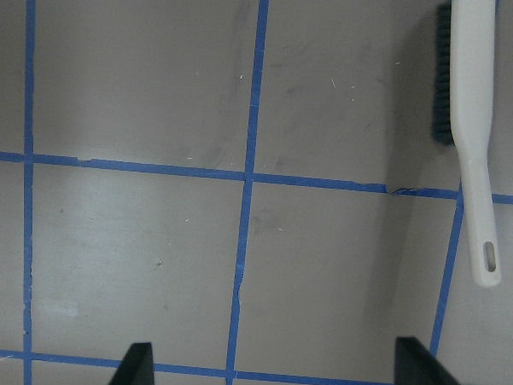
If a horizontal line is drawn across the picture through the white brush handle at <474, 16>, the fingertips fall below it.
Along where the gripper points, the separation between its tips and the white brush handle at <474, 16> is 0.219 m.
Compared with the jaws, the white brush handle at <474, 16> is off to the right.
